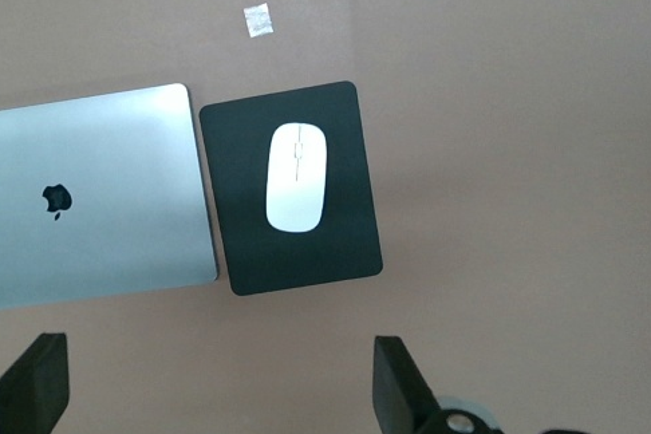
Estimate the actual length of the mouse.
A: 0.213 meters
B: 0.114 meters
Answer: B
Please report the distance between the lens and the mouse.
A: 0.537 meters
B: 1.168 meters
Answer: A
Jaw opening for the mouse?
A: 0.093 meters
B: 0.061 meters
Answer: B
